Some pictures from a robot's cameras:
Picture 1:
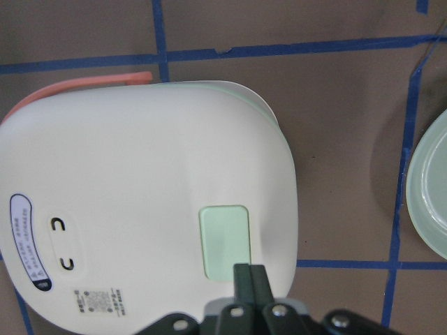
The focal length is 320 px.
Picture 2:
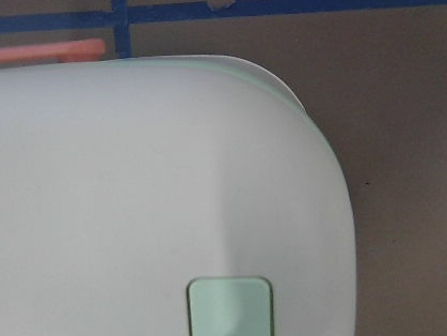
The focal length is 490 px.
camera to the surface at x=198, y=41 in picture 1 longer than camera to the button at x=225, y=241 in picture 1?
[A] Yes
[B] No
A
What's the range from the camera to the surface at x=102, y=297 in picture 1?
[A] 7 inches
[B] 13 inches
A
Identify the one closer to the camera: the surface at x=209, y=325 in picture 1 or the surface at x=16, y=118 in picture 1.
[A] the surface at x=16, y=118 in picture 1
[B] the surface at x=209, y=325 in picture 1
B
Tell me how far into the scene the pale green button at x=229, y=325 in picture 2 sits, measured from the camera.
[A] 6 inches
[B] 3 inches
A
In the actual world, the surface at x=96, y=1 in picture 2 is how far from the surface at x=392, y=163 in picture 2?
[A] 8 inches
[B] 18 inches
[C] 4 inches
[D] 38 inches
A
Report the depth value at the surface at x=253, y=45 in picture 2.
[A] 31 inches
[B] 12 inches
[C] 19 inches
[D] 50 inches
B
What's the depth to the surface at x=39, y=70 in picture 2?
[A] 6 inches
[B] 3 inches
A
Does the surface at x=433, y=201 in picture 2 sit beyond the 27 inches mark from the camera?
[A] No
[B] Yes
A
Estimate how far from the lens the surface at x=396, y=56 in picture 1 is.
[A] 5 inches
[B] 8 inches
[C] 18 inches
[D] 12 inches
D
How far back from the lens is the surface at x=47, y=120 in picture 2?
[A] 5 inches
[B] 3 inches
A
